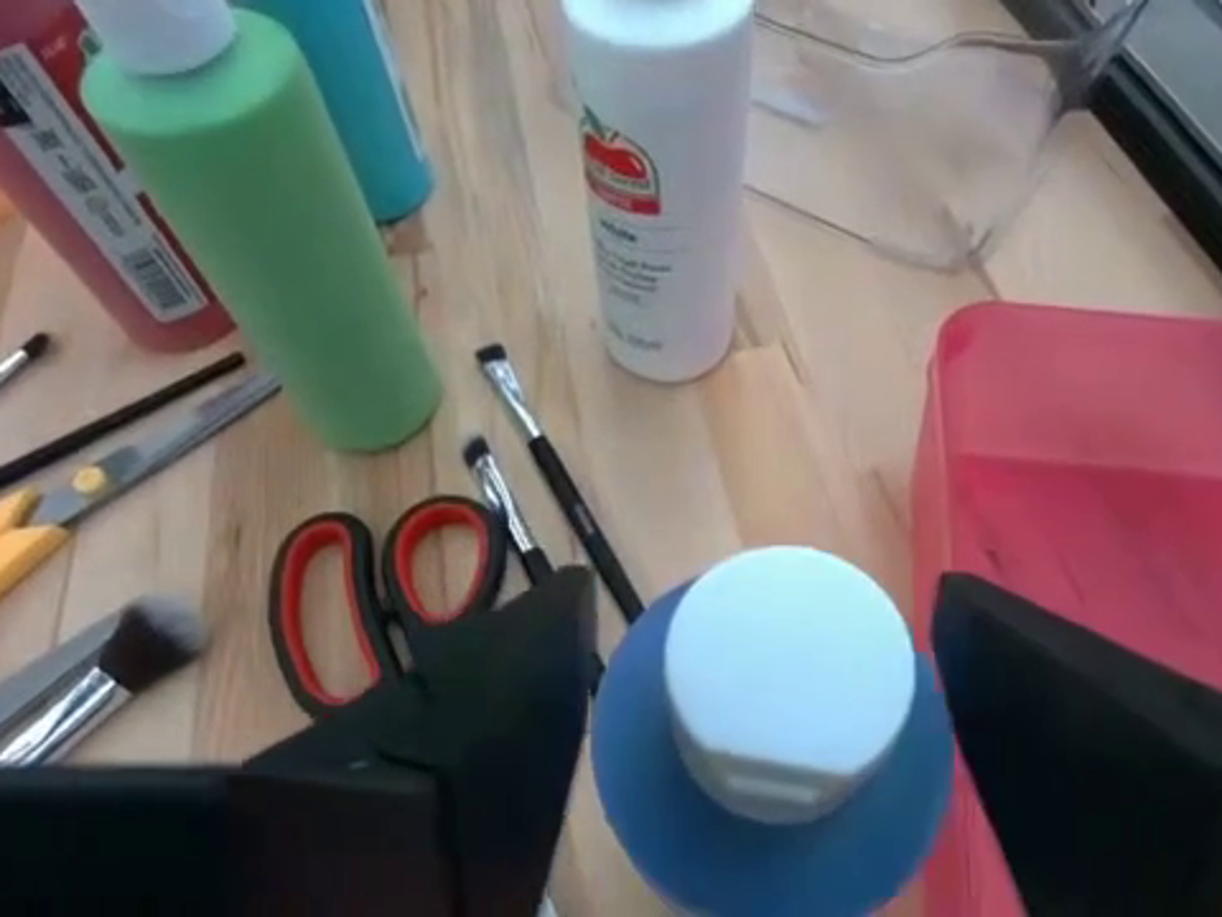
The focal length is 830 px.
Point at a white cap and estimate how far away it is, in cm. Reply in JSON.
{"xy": [787, 663], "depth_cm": 8.9}
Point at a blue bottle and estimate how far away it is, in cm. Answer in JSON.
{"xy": [388, 161], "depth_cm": 33.8}
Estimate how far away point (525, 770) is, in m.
0.078
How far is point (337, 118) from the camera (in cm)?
31.5
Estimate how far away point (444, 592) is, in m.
0.267
